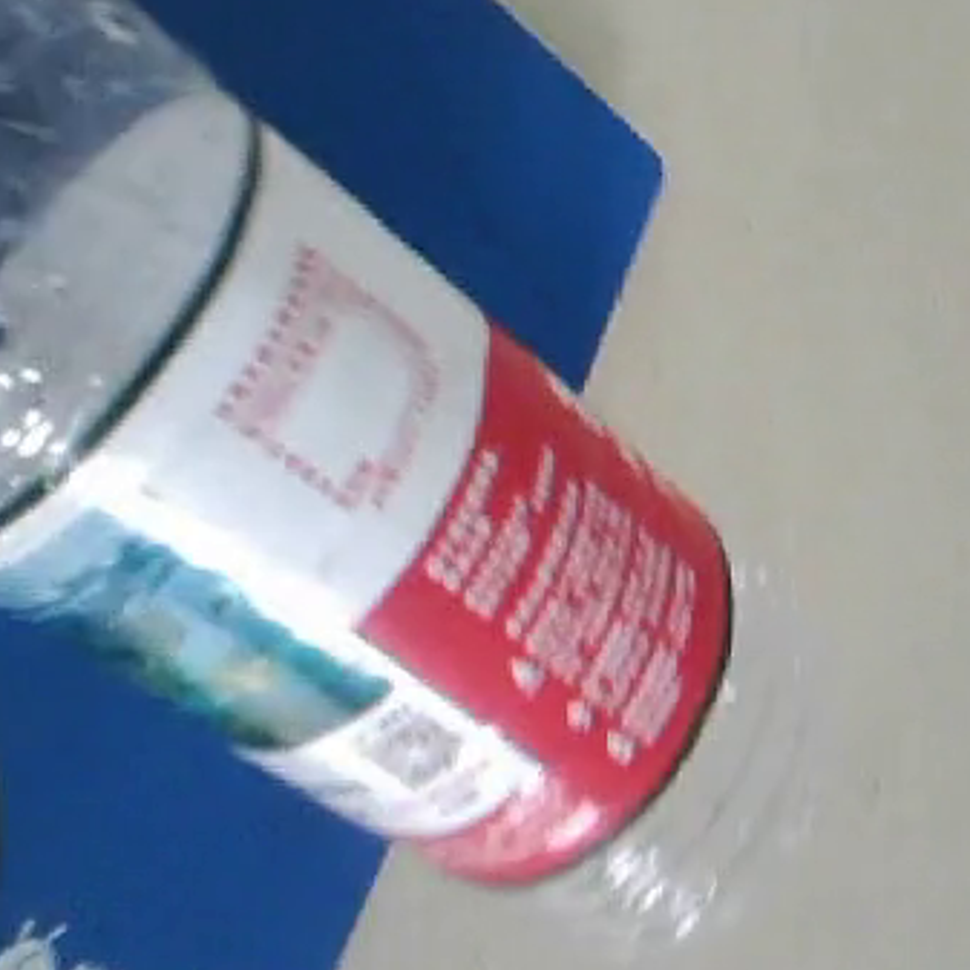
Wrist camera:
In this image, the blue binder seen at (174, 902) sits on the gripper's left.
